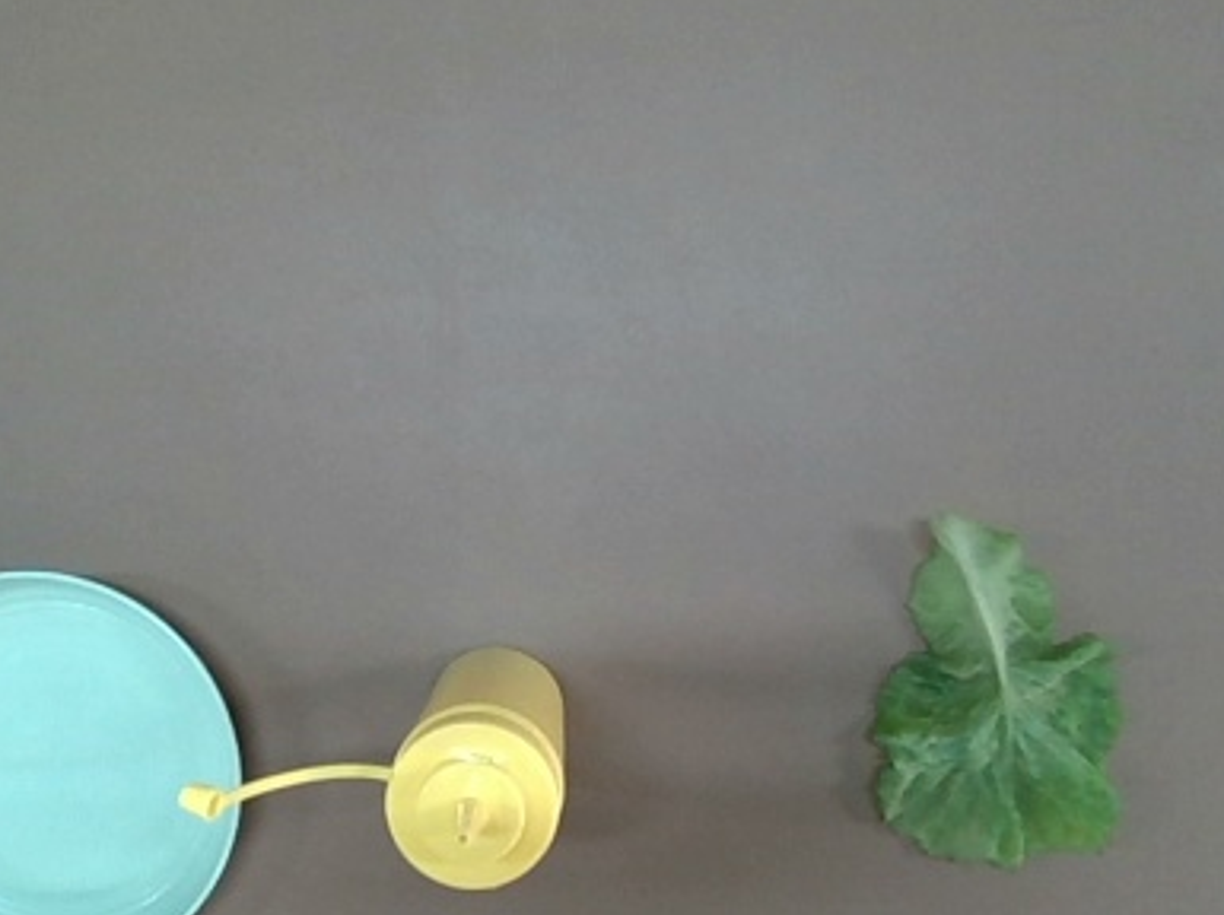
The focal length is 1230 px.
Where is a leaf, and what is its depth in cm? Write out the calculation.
Location: (999, 722)
Opposite edges: (992, 862), (1003, 531)
Apparent size = sqrt((1003 - 992)^2 + (862 - 531)^2) = 331 px
Actual size: about 15.7 cm
Distance = focal length * actual size / apparent size = 1230 * 15.7 / 331 = 58.3 cm
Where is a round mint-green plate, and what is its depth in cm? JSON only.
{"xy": [30, 716], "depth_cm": 59.9}
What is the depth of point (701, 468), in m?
0.579
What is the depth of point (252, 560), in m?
0.594
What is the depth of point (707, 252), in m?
0.568
